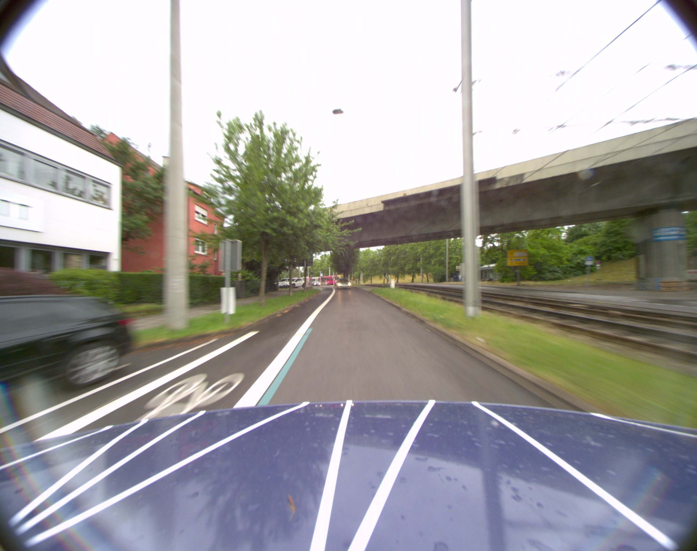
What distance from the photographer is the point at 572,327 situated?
25.4ft

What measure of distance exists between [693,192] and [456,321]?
905 inches

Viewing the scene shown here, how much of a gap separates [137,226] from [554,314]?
22328 mm

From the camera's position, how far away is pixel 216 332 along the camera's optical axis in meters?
7.28

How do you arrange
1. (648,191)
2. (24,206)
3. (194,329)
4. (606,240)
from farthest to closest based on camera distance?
(606,240) > (648,191) > (24,206) > (194,329)

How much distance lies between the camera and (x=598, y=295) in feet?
64.4

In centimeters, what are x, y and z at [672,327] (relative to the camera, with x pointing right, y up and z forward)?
(991, -149, 752)

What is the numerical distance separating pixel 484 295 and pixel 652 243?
1358 centimetres

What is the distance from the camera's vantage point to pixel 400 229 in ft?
95.0

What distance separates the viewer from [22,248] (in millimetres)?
10101

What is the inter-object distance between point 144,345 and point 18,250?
9.82 meters

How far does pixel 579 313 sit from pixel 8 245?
2253 centimetres

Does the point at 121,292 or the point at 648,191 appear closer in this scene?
the point at 121,292

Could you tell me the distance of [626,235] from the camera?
4132 centimetres

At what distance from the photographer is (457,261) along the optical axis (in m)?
55.5

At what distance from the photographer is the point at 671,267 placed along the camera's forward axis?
18.3m

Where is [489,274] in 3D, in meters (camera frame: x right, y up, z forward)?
(36.74, 1.06, 64.63)

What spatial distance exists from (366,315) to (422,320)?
301 centimetres

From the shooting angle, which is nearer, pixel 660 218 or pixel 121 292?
pixel 121 292

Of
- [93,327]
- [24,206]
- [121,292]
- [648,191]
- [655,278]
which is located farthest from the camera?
[655,278]

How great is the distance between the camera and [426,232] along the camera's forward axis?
27659 mm

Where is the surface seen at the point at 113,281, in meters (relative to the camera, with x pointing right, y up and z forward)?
(-10.30, -0.14, 10.68)

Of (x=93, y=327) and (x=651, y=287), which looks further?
(x=651, y=287)
